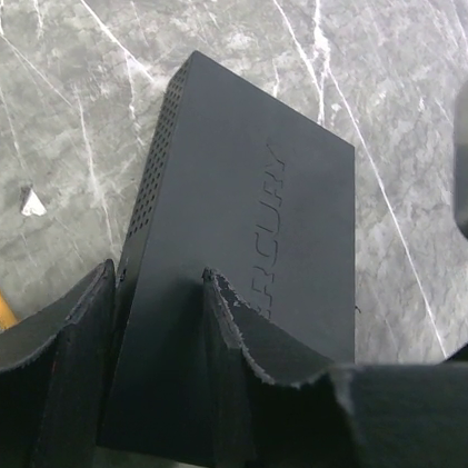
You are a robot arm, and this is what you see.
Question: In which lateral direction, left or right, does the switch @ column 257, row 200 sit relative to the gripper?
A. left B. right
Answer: B

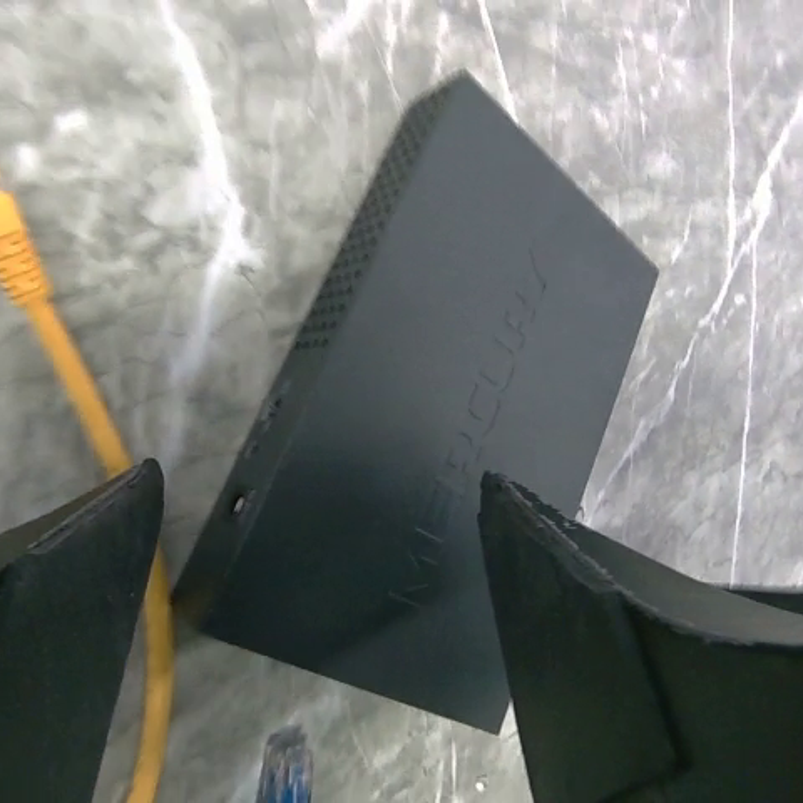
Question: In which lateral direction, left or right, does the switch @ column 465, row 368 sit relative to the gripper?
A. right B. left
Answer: A

